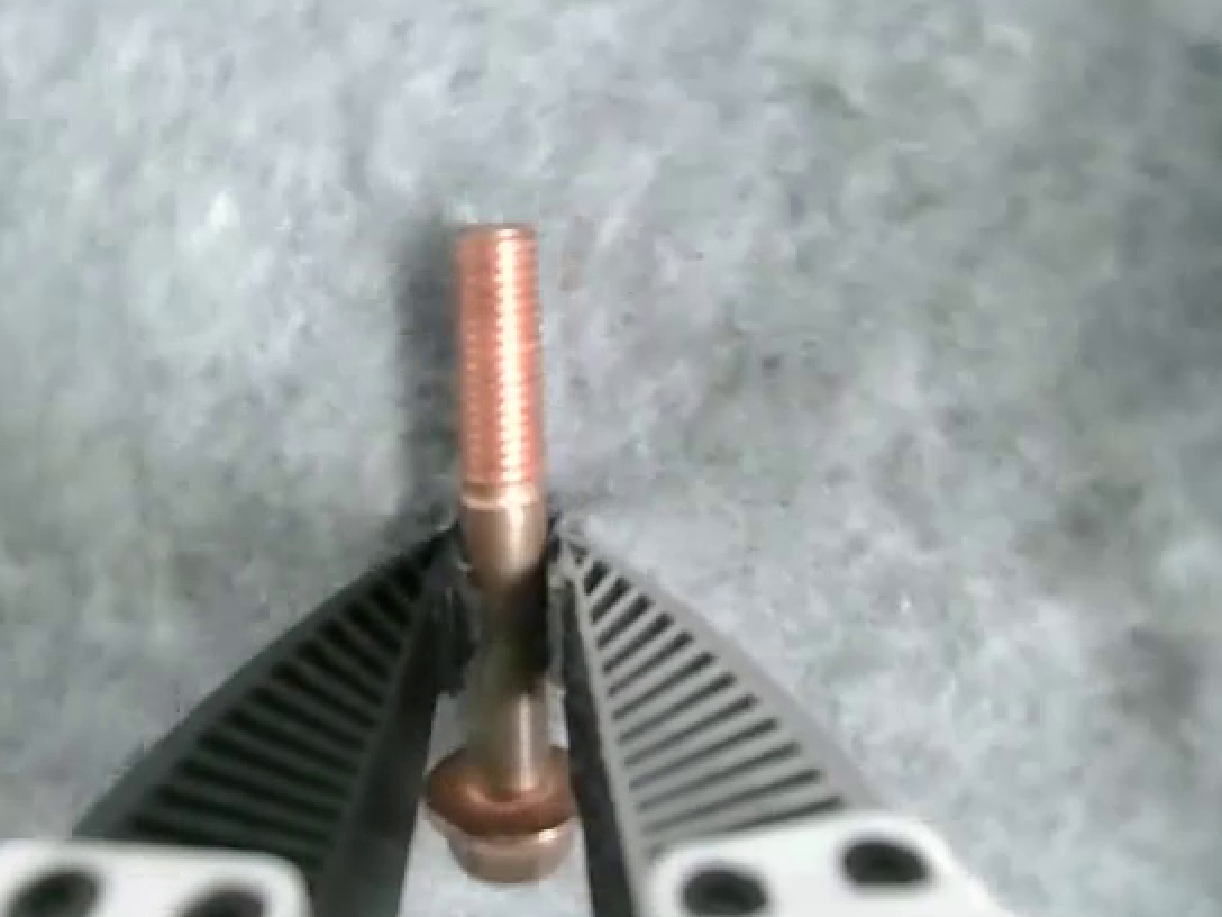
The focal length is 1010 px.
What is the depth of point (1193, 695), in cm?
12.1
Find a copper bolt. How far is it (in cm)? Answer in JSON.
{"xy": [502, 801], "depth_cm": 12.2}
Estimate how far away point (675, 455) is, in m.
0.121
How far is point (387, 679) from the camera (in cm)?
10.0
